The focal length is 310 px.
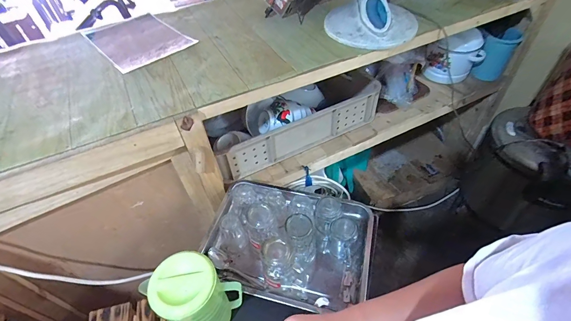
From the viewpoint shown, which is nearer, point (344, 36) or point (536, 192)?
point (344, 36)

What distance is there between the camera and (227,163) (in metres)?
0.853

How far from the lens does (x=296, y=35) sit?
0.831 metres

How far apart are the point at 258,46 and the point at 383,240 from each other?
114.2 cm

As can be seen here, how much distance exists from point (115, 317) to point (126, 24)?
81.7 centimetres

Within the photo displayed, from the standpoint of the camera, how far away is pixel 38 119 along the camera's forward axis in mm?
645

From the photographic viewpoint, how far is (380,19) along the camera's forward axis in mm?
789

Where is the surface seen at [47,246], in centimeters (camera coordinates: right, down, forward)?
(-55.2, 19.9, 71.1)

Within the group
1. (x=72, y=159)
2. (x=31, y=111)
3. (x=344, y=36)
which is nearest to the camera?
(x=72, y=159)

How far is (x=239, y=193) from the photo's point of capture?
75.3 cm

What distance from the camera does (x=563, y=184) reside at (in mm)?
882

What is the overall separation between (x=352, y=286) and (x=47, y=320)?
812 mm

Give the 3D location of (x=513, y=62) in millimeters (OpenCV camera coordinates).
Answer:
(923, -398, 1237)

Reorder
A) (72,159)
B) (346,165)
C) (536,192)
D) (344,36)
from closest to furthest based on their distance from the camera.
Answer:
1. (72,159)
2. (344,36)
3. (536,192)
4. (346,165)

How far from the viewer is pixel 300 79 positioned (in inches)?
28.20

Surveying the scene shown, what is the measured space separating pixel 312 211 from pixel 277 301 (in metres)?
0.211

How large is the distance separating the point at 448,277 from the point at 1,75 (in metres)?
1.067

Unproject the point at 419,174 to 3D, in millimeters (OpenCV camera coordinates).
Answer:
(672, 69, 1531)

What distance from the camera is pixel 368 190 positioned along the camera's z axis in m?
1.457

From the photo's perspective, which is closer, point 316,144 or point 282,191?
point 282,191

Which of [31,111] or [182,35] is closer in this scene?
[31,111]

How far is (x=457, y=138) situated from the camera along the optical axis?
1562 mm

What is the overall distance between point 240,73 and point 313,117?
0.287m
